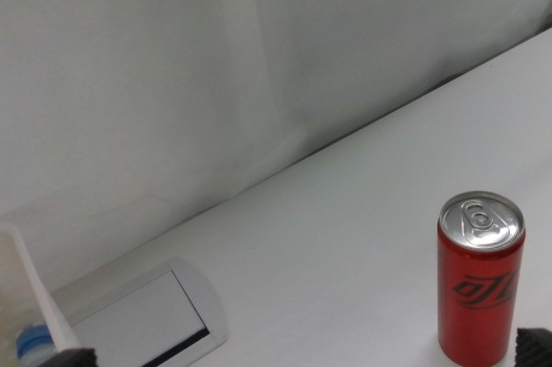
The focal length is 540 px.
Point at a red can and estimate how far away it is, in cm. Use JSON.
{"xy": [480, 218], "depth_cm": 33.1}
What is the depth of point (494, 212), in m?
0.33
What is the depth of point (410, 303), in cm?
46.2
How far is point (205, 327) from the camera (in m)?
0.48
